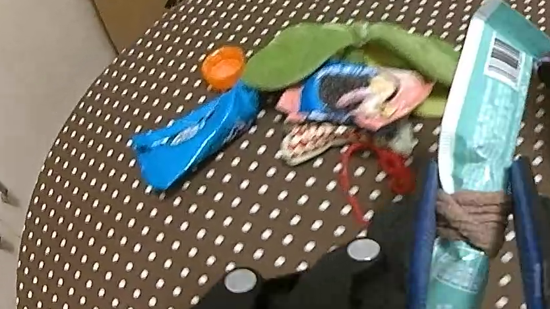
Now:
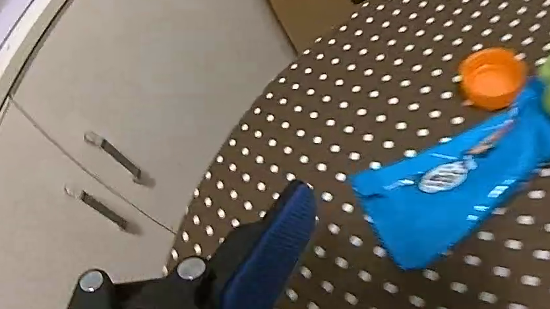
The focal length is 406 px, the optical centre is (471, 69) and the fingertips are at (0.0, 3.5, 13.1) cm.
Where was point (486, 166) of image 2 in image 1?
[208, 125]
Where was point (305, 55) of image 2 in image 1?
[114, 63]
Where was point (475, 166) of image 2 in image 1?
[202, 126]
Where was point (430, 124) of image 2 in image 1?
[185, 102]
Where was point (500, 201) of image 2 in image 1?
[214, 148]
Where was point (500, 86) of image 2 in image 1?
[225, 72]
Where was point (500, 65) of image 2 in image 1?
[232, 59]
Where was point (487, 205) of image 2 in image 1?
[201, 146]
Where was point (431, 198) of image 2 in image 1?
[172, 149]
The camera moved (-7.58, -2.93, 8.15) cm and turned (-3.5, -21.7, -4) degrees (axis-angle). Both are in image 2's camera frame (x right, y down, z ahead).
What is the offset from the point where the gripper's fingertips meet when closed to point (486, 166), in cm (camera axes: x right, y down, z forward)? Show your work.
Match in image 1: (208, 125)
Lens distortion: too large to triangulate
Depth: about 15.9 cm
Right of the camera = (x - centre x) * depth / focal length = (486 - 471) * 15.9 / 406 = 0.6 cm
Down from the camera = (y - centre y) * depth / focal length = (166 - 69) * 15.9 / 406 = 3.8 cm
From the fingertips = (right, down, depth) - fingertips = (0.6, 3.8, 15.9) - (0.0, 3.5, 13.1) = (0.6, 0.3, 2.8) cm
Between the fingers? no
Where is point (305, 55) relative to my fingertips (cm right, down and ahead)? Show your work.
Match in image 1: (114, 63)
Lens distortion: too large to triangulate
Depth: about 23.3 cm
Right of the camera: about -10.1 cm
Down from the camera: about -0.9 cm
From the fingertips = (right, down, depth) - fingertips = (-10.1, -0.9, 23.3) - (0.0, 3.5, 13.1) = (-10.1, -4.4, 10.2) cm
Between the fingers? no
